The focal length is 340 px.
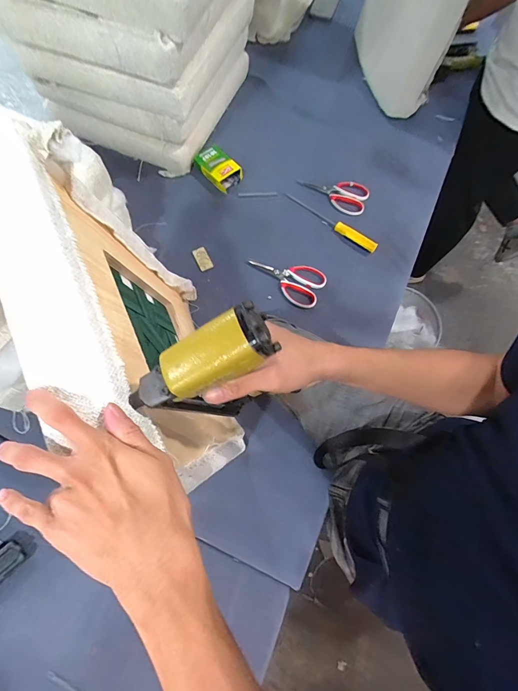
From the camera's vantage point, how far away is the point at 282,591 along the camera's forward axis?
62.4cm

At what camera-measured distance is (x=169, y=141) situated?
853 millimetres

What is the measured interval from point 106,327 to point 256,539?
524 millimetres

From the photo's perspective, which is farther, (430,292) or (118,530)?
(430,292)

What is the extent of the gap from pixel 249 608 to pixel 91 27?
1128 mm

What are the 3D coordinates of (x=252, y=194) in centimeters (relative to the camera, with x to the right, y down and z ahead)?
(-1.8, -40.1, 90.7)

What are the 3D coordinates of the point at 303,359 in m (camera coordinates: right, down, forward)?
(0.042, 0.013, 0.323)

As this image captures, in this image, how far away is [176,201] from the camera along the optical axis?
904 mm

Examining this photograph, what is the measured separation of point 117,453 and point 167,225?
73.9 cm

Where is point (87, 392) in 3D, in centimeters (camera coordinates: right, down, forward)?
(-14.4, 3.9, 28.7)

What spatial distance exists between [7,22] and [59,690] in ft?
4.122

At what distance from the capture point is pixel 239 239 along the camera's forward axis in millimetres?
869

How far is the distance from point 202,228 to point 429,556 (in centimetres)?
80.6

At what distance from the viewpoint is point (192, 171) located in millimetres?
939

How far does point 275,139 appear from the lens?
1166mm

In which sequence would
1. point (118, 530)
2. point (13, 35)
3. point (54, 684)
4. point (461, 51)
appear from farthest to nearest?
point (461, 51)
point (13, 35)
point (54, 684)
point (118, 530)

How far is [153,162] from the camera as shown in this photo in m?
0.943

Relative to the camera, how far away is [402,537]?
1.264 ft

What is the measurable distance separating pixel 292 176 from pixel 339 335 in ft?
2.557

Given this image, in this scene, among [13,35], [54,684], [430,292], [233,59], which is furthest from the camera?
[430,292]

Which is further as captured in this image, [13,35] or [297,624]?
[297,624]

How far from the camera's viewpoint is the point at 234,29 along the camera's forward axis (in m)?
0.901

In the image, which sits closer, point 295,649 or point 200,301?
point 200,301
